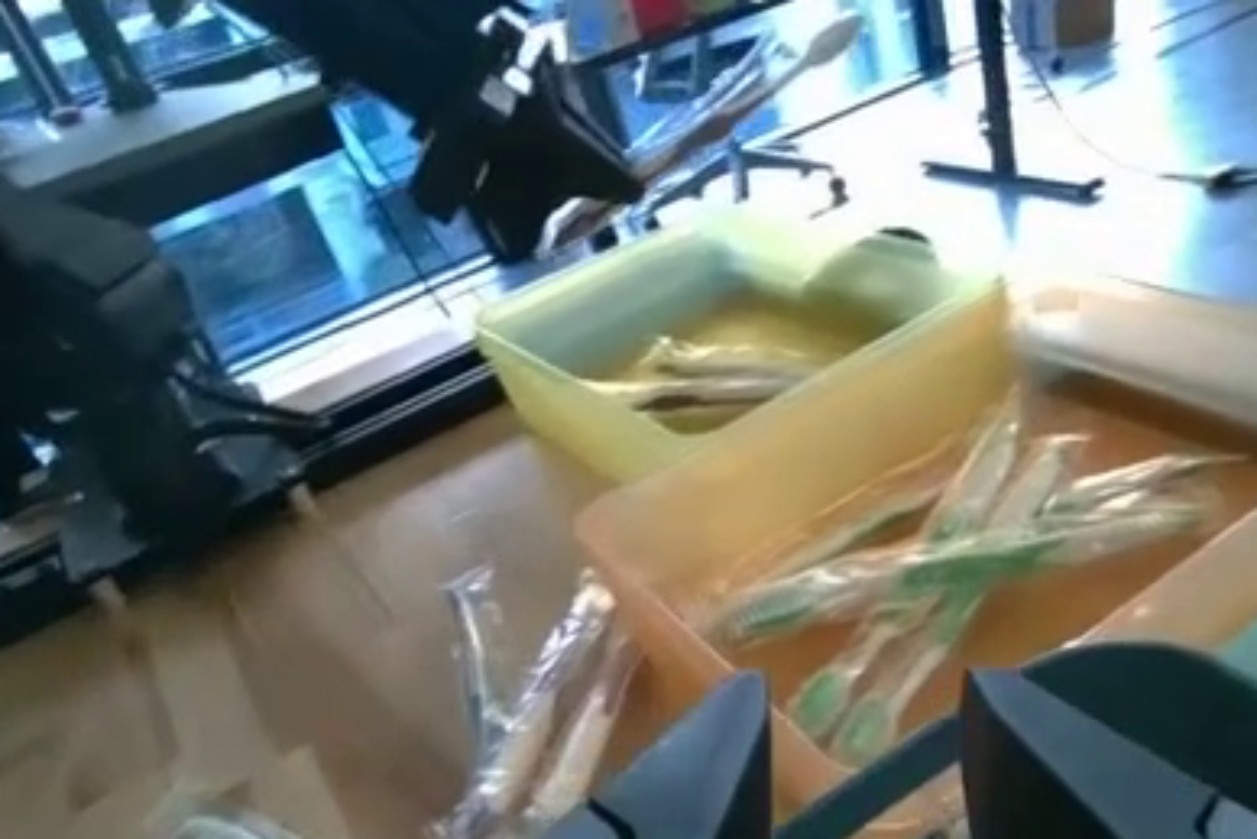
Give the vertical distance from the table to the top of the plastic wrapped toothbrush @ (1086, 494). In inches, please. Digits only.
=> 0.8
